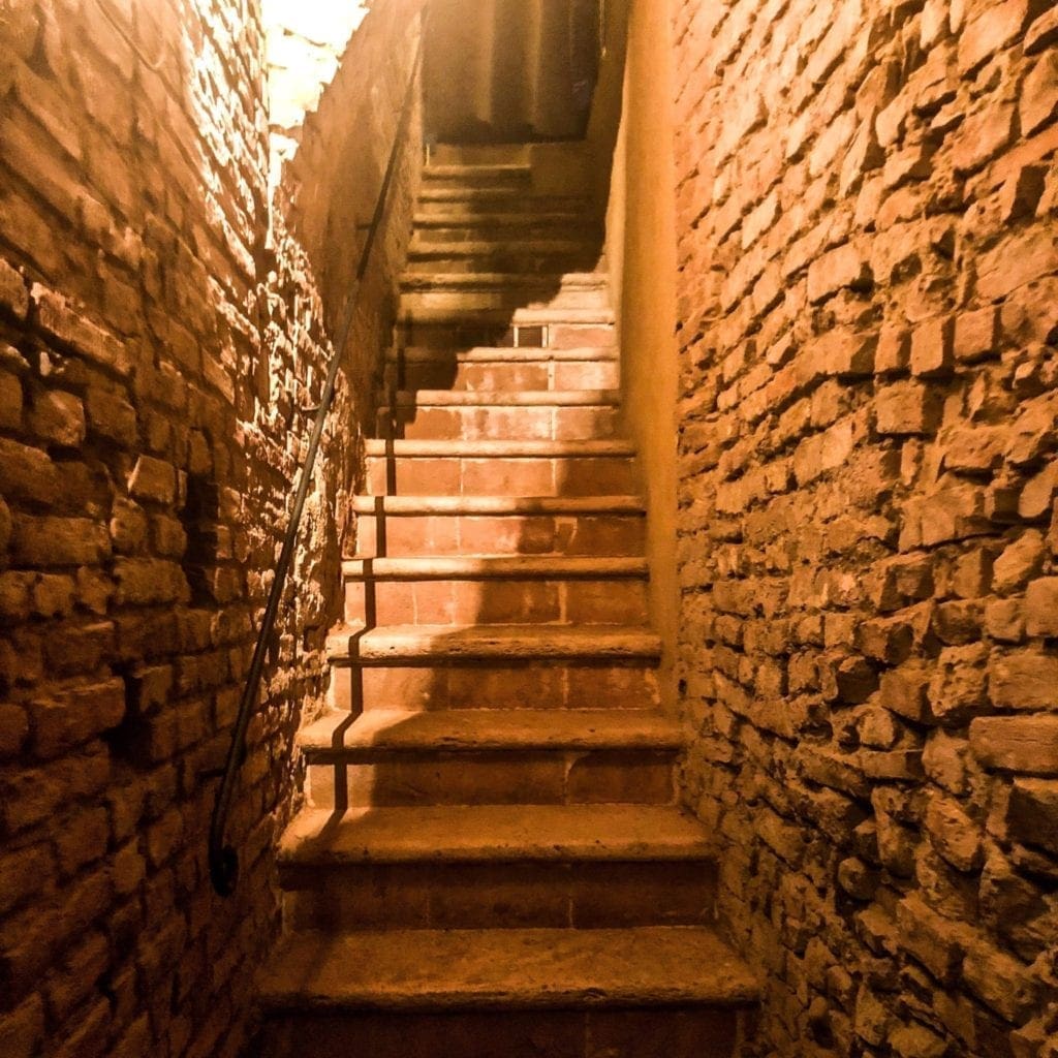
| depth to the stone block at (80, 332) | 4 ft. |
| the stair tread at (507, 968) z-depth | 6 ft. |
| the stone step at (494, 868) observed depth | 6 ft. |
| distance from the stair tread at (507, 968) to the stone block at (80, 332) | 5 ft. |
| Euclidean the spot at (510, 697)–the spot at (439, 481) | 3 ft. |
